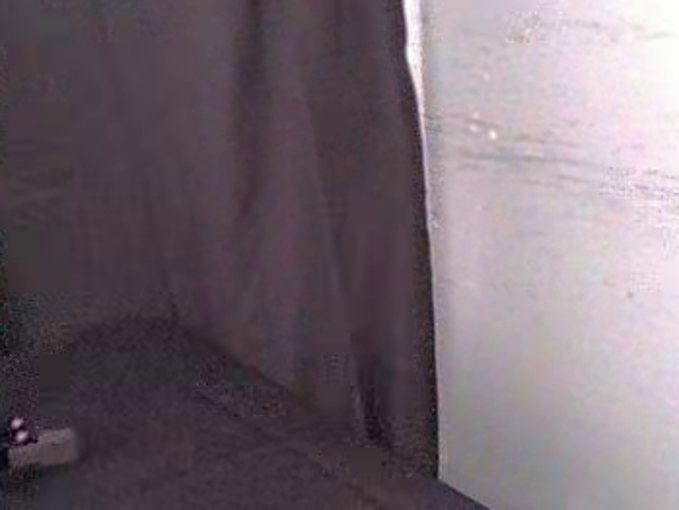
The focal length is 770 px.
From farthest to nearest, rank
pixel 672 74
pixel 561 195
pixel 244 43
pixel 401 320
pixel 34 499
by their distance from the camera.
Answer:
pixel 401 320 → pixel 244 43 → pixel 561 195 → pixel 672 74 → pixel 34 499

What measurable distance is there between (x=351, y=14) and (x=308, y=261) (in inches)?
11.29

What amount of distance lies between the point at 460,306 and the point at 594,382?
7.29 inches

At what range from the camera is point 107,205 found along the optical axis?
83.1 centimetres

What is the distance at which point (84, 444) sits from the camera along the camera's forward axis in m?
0.626

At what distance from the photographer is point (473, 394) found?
94.3cm

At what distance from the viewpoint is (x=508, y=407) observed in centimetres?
90.2

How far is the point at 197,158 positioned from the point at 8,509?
427 mm

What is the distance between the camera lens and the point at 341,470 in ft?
1.855

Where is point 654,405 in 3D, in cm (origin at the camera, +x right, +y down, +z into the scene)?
(30.7, 14.7, 75.0)

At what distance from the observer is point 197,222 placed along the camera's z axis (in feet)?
2.869

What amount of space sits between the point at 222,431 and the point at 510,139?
0.415 meters

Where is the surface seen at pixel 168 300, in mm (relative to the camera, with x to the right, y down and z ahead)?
(-202, 54, 900)

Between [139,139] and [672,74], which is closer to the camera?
[672,74]

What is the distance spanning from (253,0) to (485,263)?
15.08 inches

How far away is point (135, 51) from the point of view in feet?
2.584

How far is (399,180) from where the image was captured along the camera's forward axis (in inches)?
34.00

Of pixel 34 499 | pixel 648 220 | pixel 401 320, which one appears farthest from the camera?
pixel 401 320

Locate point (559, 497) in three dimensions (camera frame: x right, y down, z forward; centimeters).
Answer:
(25.1, 27.7, 87.8)

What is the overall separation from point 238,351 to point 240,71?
33.5cm

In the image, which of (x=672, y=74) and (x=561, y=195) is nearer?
(x=672, y=74)

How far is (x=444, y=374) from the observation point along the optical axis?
97.4 centimetres

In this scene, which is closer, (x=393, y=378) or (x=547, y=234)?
(x=547, y=234)
